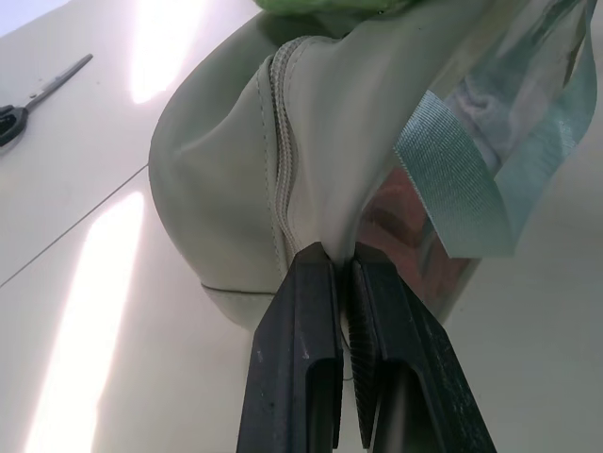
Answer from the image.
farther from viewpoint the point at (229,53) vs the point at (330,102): point at (229,53)
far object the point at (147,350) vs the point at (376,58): point at (147,350)
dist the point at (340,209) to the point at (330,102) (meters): 0.027
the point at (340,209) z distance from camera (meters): 0.087
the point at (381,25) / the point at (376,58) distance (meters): 0.010
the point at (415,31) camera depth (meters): 0.083
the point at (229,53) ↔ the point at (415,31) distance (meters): 0.061
